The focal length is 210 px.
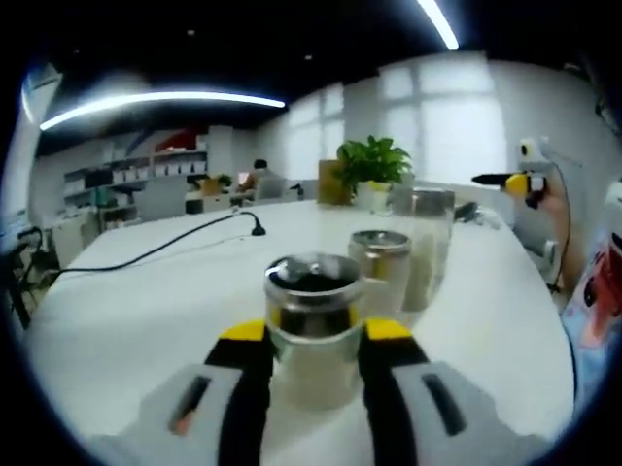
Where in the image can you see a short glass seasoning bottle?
[311,316]

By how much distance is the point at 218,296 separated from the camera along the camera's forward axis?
0.698ft

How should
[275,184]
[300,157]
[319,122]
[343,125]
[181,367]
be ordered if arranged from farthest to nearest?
[300,157] → [319,122] → [343,125] → [275,184] → [181,367]

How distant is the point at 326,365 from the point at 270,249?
31.8 centimetres

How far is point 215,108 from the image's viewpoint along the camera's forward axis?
387.7 cm

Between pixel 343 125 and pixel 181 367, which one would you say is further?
pixel 343 125

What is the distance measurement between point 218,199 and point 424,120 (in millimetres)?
2909

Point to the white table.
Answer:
(126, 311)

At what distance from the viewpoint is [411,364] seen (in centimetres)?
6.2

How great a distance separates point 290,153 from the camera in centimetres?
416.6

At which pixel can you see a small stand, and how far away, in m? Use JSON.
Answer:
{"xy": [255, 229], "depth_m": 0.485}

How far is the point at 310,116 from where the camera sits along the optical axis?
3.503 metres

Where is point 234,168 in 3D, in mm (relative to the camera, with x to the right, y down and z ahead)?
(-2168, -1643, 4862)

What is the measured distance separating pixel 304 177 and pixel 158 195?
2888 millimetres

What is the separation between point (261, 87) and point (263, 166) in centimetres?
183.2

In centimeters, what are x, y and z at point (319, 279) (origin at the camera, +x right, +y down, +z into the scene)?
(0.1, 2.1, 8.5)

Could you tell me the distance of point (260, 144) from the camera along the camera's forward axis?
509.7 cm

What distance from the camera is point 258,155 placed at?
5.306 meters

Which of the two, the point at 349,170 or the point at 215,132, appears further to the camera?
the point at 215,132

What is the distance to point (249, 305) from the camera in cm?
20.1
